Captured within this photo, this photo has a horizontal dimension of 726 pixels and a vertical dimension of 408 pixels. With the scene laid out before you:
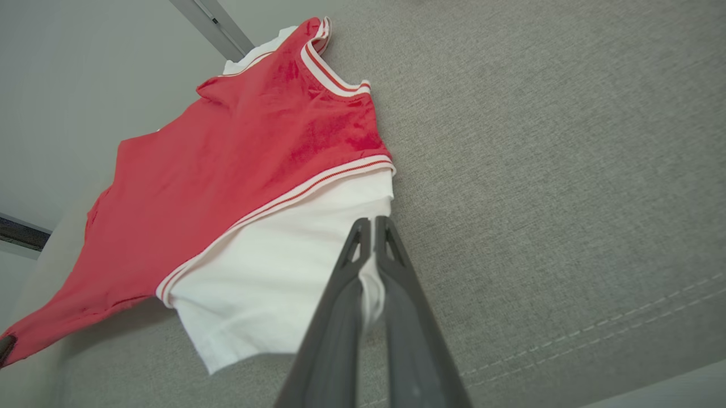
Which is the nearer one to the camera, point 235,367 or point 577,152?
point 577,152

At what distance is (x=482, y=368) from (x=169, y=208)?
30.0 cm

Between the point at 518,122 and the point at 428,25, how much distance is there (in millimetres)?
136

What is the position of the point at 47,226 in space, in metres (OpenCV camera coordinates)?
(-1.165, 0.089, 0.987)

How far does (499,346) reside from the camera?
0.131 metres

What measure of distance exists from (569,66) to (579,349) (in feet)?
0.519

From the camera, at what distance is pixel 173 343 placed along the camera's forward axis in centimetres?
21.4

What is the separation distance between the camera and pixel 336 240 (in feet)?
0.531

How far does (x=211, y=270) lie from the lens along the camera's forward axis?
190mm

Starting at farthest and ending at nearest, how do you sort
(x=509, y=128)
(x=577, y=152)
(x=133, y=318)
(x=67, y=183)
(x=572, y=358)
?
1. (x=67, y=183)
2. (x=133, y=318)
3. (x=509, y=128)
4. (x=577, y=152)
5. (x=572, y=358)

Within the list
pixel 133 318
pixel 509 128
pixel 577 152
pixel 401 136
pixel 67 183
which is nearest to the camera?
pixel 577 152

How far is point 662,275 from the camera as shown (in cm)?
11.3

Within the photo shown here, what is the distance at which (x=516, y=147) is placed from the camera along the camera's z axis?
0.523 feet

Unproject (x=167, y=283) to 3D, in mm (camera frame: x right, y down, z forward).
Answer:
(-138, 57, 198)

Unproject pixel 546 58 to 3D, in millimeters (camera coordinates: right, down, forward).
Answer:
(119, -93, 175)

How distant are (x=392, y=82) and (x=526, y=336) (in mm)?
194

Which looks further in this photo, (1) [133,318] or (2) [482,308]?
(1) [133,318]

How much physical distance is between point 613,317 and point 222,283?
209mm

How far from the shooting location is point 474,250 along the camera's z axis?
14.9 cm

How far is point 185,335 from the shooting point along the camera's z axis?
21.1 cm

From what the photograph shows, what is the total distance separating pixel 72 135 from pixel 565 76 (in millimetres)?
1113

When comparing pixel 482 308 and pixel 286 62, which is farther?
pixel 286 62

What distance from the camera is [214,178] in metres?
0.252
